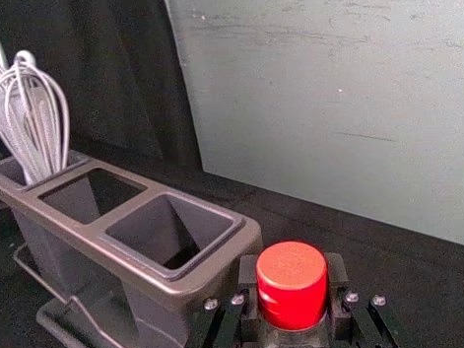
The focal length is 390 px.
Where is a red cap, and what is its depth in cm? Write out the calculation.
Position in the image: (292, 277)
Opposite edges: (292, 242), (292, 329)
Apparent span = 329 - 242 = 87 px
True span ≈ 3.0 cm
Depth = focal length × true span / apparent span = 390 × 3.0 / 87 = 13.4 cm
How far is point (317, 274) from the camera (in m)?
0.137
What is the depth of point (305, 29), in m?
0.731
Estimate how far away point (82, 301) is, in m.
0.321
